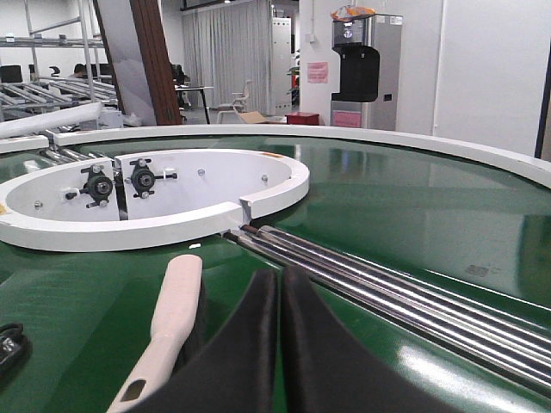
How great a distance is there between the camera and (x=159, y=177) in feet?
3.725

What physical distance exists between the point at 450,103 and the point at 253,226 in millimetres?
3028

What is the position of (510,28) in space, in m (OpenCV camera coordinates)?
(1.590, -1.099, 2.918)

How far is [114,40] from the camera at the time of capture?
2137 mm

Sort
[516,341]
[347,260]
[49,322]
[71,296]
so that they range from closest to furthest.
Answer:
[516,341] → [49,322] → [71,296] → [347,260]

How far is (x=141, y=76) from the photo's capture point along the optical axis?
2039mm

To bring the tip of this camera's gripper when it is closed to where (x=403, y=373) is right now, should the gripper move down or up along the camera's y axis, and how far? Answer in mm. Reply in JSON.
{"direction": "down", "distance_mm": 129}

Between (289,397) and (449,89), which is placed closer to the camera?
(289,397)

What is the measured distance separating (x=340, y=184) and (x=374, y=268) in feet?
1.365

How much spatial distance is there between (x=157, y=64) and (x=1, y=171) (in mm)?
1020

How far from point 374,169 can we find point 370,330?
69.9 cm

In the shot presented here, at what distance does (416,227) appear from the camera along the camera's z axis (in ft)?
2.293

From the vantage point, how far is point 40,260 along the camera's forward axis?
598 millimetres

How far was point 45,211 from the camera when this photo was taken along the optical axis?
91.0 cm

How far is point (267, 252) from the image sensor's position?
2.017 feet

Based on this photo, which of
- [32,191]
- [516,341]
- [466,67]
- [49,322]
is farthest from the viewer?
[466,67]

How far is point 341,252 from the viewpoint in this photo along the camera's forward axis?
0.616m

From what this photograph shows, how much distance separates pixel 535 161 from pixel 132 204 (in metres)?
0.984

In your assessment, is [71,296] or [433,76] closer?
[71,296]

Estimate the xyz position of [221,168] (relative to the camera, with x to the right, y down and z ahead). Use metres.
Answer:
(-0.147, -0.061, 1.149)

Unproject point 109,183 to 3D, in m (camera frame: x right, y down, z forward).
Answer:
(-0.407, -0.017, 1.046)

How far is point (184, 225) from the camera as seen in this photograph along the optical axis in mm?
637

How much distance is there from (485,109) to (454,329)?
3118mm

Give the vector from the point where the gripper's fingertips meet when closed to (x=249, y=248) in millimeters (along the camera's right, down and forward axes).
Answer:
(-40, 56, 518)

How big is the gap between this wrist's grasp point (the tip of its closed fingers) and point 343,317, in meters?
0.357

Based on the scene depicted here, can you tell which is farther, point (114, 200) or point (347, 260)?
point (114, 200)

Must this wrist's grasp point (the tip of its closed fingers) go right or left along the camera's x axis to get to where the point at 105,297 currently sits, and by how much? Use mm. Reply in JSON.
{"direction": "left", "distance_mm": 201}
